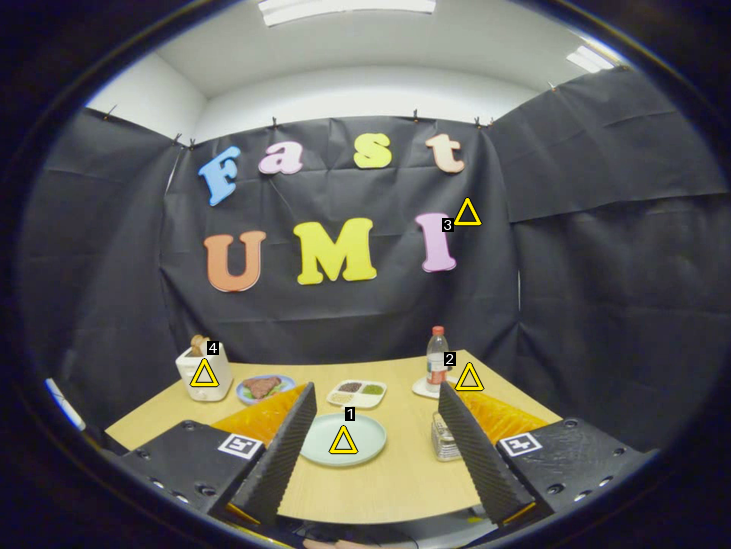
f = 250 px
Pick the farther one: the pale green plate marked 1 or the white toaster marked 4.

white toaster

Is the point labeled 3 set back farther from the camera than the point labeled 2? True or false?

true

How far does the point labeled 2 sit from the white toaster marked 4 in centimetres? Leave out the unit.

82.8

